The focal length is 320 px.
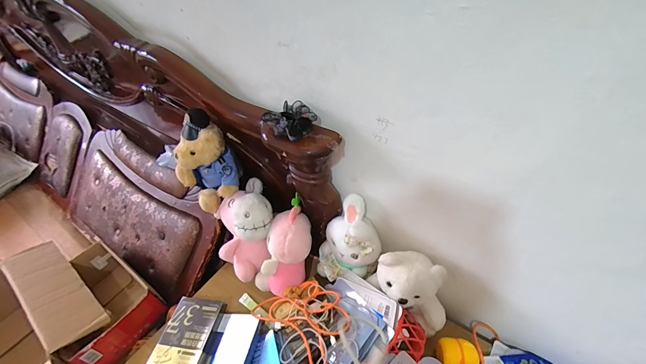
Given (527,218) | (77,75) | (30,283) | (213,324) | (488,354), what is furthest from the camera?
(77,75)

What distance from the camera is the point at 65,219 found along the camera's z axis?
3.944ft

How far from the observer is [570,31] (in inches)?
13.20

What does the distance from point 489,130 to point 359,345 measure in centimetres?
45.6

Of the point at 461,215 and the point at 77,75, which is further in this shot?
the point at 77,75

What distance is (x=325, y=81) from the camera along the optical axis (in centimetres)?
55.8

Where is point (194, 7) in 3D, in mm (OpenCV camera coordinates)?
(-271, -365, 665)

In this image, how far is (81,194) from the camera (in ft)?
3.783

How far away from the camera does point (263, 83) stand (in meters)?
0.673

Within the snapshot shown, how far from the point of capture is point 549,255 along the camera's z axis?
0.522 m

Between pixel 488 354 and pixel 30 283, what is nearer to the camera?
pixel 488 354

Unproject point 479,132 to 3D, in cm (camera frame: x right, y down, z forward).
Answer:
(22.3, -7.1, 45.0)

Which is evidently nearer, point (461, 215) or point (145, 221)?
point (461, 215)

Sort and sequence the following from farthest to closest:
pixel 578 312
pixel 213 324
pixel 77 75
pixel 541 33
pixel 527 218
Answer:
1. pixel 77 75
2. pixel 213 324
3. pixel 578 312
4. pixel 527 218
5. pixel 541 33

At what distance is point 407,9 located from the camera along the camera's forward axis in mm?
410

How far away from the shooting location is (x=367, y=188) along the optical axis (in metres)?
0.689

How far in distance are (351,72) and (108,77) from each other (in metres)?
0.940

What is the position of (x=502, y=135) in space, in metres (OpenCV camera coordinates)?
(0.244, -0.063, 0.431)

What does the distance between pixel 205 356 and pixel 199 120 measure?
52.6cm

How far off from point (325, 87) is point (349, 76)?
0.211 feet

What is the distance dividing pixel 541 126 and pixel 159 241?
93.0cm

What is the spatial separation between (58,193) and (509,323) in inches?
61.39

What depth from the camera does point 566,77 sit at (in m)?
0.355
